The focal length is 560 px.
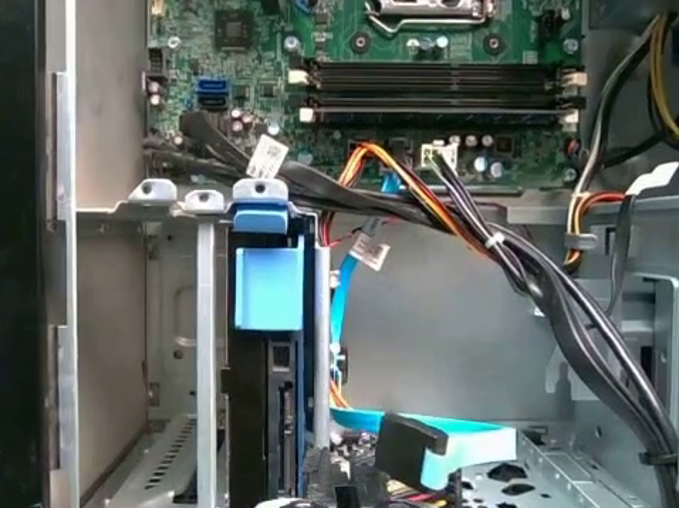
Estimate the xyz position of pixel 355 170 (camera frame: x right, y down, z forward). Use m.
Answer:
(0.008, -0.041, 0.279)

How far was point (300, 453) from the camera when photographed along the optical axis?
18.8 cm

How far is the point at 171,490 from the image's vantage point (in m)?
0.22

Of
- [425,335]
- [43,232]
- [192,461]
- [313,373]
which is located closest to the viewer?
[43,232]

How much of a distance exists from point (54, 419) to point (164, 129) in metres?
0.19

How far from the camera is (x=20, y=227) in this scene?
0.15 meters

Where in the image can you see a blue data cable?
[451,446]

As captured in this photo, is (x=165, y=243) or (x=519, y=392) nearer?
(x=165, y=243)

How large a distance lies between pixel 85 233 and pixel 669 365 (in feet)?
1.01

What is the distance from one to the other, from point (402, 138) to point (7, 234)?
0.674ft

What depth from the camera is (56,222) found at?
0.16m

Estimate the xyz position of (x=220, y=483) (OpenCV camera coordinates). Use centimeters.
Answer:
(-3.9, 7.6, 18.4)

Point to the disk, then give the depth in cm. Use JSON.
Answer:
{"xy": [267, 329], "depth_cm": 18.1}

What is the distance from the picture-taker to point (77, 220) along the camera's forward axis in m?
0.17

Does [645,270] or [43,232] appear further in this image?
[645,270]

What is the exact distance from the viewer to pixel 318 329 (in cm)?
18.9

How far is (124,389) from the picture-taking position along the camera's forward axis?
0.28m

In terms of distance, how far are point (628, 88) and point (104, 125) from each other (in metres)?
0.28

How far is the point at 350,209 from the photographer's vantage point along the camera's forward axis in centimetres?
26.4
